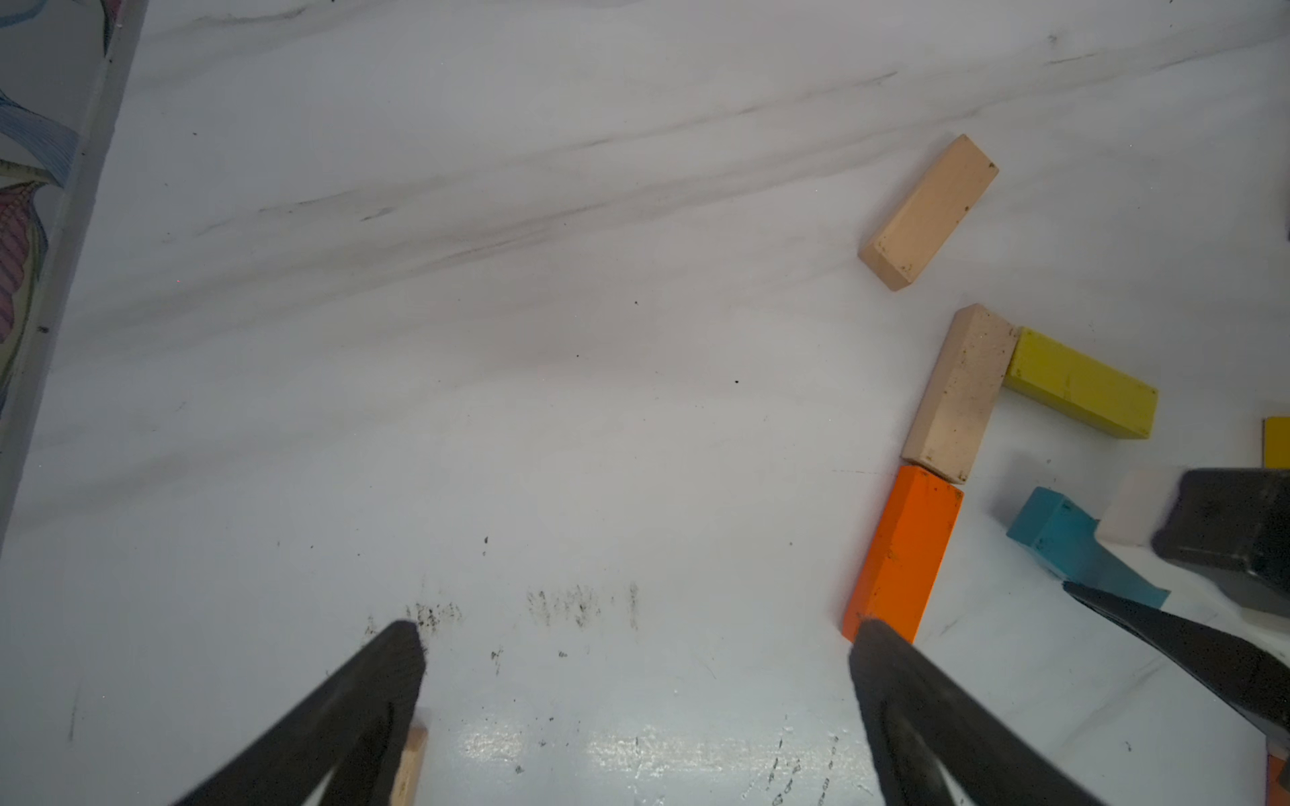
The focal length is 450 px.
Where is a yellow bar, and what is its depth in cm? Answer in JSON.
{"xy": [1055, 373], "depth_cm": 24.4}
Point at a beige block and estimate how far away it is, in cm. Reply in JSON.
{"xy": [961, 395], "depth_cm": 23.4}
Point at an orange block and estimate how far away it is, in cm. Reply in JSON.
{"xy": [911, 539], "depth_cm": 22.3}
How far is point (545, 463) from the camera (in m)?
0.220
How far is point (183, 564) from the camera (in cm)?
19.7
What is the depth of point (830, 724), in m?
0.223
